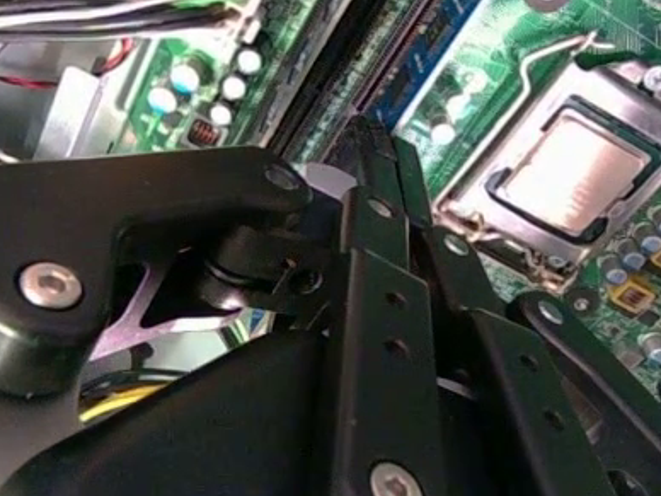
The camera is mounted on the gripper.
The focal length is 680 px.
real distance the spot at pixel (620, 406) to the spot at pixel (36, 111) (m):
0.184
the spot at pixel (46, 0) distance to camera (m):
0.125
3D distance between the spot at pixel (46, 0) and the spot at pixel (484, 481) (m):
0.112
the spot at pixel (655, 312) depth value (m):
0.225
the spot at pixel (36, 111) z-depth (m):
0.209
